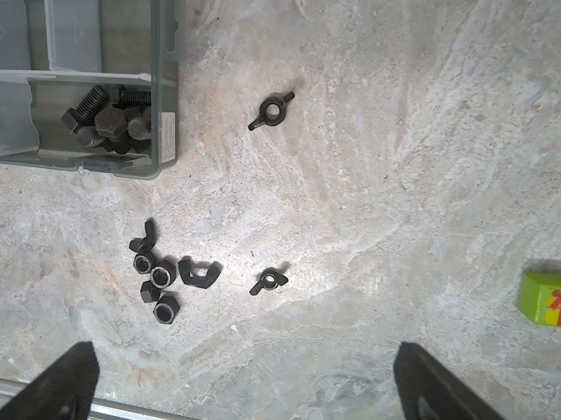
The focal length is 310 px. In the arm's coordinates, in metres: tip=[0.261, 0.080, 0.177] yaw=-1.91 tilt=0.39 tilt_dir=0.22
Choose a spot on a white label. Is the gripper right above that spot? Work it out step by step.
White label: pixel (169, 118)
Going straight down, the gripper lands at: (291, 215)
Gap right in the image ≈ -0.095 m
Gap up in the image ≈ 0.075 m
Image right, in the arm's axes = (cos(yaw), sin(yaw)) = (cos(-1.91), sin(-1.91)) = (-0.333, -0.943)
Image up, in the arm's axes = (-sin(yaw), cos(yaw)) = (0.943, -0.333)
Move = gap right × image right + gap up × image up = -0.095 × (-0.333, -0.943) + 0.075 × (0.943, -0.333) = (0.102, 0.065) m
New position = tip + move = (0.261, 0.080) + (0.102, 0.065) = (0.363, 0.145) m
Length of the move = √(0.102² + 0.065²) = 0.121 m
Lined up (within 0.02 m)? 0.121 ≥ 0.02, so no
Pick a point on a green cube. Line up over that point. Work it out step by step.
Green cube: pixel (555, 296)
Going straight down, the gripper lands at: (291, 215)
Gap right in the image ≈ 0.182 m
Gap up in the image ≈ -0.036 m
Image right, in the arm's axes = (cos(yaw), sin(yaw)) = (cos(-1.91), sin(-1.91)) = (-0.333, -0.943)
Image up, in the arm's axes = (-sin(yaw), cos(yaw)) = (0.943, -0.333)
Move = gap right × image right + gap up × image up = 0.182 × (-0.333, -0.943) + (-0.036) × (0.943, -0.333) = (-0.095, -0.160) m
New position = tip + move = (0.261, 0.080) + (-0.095, -0.160) = (0.166, -0.080) m
Length of the move = √((-0.095)² + (-0.160)²) = 0.186 m
Lined up already (within 0.02 m)? 0.186 ≥ 0.02, so no
